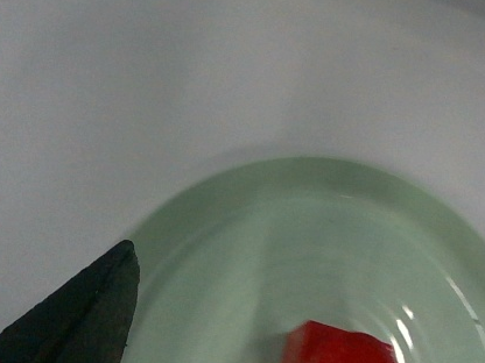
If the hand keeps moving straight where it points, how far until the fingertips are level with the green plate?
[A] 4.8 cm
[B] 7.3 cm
B

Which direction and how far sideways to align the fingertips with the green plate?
left: 1.9 cm

